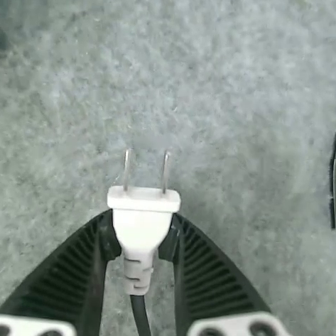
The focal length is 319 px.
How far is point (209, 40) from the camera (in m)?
0.172
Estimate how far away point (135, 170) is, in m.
0.163
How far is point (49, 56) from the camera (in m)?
0.154
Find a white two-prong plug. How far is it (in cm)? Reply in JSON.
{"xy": [143, 209], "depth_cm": 11.1}
